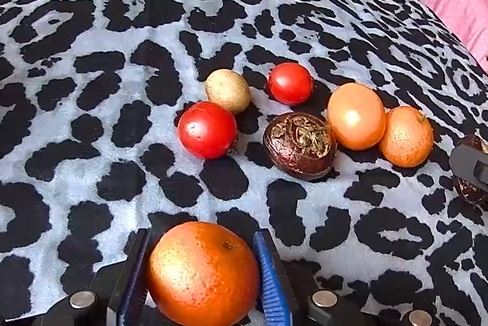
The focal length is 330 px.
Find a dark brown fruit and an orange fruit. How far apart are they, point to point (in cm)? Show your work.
Dark brown fruit: at (299, 143), depth ~ 16.1 cm
Orange fruit: at (355, 107), depth ~ 17.3 cm
Offset across the image ~ 4.5 cm
Depth offset = 17.3 - 16.1 = 1.2 cm
Distance = sqrt(offset across the image**2 + depth offset**2) = sqrt(4.5**2 + 1.2**2) = 4.7 cm
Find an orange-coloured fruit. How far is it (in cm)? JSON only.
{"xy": [202, 269], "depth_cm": 9.2}
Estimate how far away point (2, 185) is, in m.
0.144
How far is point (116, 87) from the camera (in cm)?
19.3
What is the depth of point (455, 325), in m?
0.121
